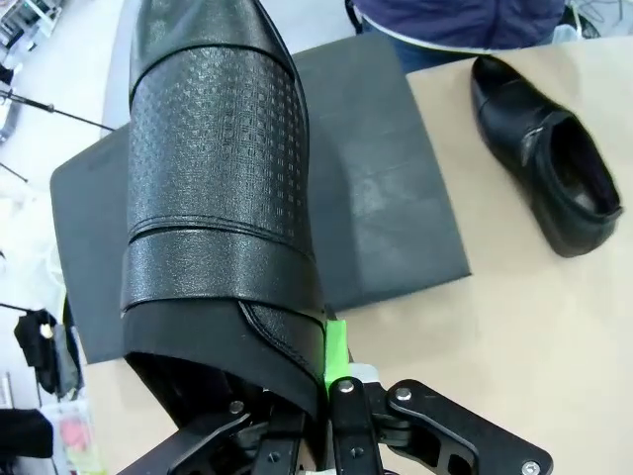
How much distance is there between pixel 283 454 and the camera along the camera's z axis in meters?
0.083

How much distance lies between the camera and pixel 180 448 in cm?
8.6

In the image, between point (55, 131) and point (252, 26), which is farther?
point (55, 131)

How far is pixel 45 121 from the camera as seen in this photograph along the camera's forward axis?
209.5 centimetres

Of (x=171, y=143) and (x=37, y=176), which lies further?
(x=37, y=176)

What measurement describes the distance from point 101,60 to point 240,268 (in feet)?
9.801

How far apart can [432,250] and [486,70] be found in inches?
10.22

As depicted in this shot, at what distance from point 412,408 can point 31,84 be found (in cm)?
405.8

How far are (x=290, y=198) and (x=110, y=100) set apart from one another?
2.488 meters

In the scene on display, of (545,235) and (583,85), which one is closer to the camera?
(545,235)

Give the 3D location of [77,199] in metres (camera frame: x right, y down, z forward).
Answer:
(-0.289, -0.053, 0.362)

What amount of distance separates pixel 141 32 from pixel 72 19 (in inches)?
168.69

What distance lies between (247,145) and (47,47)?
434.8 cm

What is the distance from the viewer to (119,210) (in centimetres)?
35.0

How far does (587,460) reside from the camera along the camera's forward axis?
10.22 inches

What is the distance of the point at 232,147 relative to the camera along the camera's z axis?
0.107m

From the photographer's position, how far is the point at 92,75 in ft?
6.966

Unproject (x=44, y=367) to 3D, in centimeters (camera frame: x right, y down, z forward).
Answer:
(-127.7, 57.8, 124.7)

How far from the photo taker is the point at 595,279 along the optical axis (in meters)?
0.311

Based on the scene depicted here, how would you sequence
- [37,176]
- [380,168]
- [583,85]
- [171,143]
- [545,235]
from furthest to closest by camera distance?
1. [37,176]
2. [583,85]
3. [545,235]
4. [380,168]
5. [171,143]

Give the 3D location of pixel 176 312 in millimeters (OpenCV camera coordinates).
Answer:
(-38, 18, 90)

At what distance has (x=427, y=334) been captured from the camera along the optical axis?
13.51 inches

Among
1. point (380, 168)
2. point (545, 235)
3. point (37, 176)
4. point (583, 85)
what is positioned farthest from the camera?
point (37, 176)
